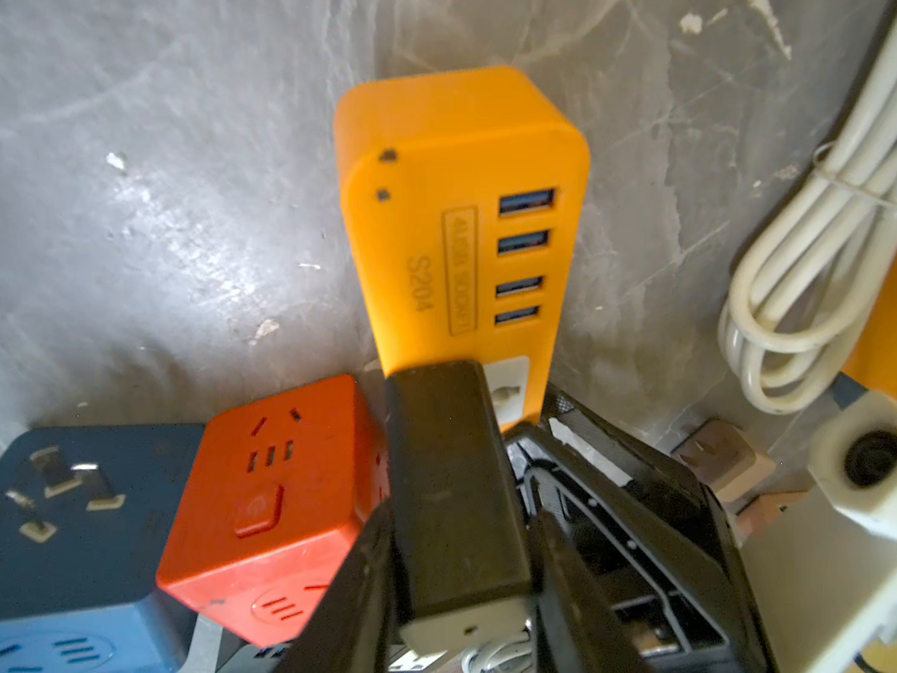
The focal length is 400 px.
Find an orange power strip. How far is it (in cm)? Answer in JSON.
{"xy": [439, 207], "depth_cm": 7.5}
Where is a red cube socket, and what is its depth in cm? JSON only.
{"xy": [265, 497], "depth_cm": 12.3}
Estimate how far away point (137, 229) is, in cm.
11.5
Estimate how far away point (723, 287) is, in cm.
18.1
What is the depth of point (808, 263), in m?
0.151
